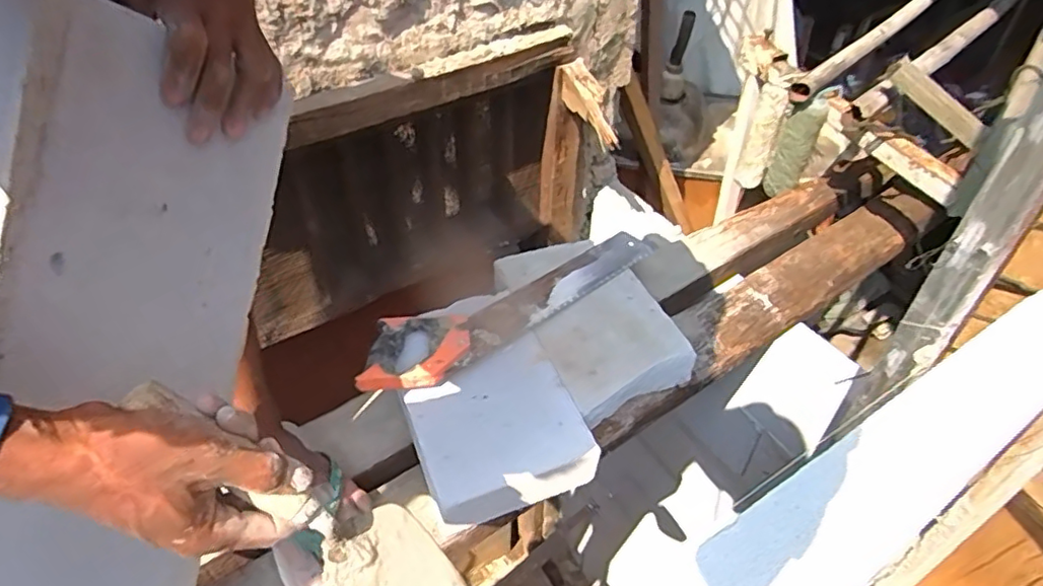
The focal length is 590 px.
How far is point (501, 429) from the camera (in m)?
0.718
